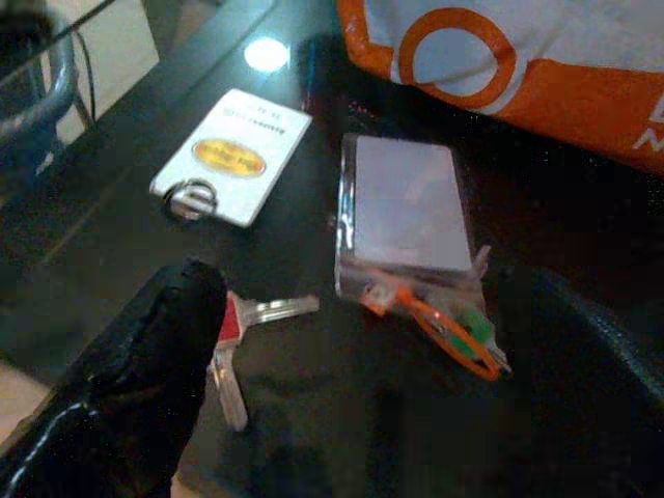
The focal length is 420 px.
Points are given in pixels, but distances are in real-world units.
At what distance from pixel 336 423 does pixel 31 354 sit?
0.397 feet

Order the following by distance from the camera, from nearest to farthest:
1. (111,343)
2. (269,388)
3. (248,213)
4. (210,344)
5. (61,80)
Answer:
1. (111,343)
2. (210,344)
3. (269,388)
4. (248,213)
5. (61,80)

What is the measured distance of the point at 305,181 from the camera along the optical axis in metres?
0.214

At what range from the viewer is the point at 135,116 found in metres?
0.228

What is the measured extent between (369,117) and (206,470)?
191 millimetres

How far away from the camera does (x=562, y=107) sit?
0.192m

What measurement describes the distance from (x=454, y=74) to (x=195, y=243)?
14.8 centimetres

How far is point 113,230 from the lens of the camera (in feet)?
0.624

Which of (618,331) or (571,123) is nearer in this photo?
(618,331)

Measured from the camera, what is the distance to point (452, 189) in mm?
216

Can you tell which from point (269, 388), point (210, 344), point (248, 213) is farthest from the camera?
point (248, 213)

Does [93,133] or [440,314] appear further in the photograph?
[93,133]

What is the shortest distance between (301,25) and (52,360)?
9.56 inches

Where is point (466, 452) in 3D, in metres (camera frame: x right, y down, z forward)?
(0.050, 0.078, 0.157)

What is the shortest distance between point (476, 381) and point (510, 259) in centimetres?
6.3

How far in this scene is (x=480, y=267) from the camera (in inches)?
7.68

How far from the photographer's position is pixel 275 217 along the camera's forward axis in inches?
7.88

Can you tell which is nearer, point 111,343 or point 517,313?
point 111,343

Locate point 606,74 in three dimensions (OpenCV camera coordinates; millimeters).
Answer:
(113, -70, 173)

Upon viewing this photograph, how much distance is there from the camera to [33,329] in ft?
0.548

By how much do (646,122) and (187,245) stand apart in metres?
0.208

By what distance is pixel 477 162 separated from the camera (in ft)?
0.766

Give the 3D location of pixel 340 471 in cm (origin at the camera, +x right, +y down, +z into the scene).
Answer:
(0.3, 8.1, 15.0)
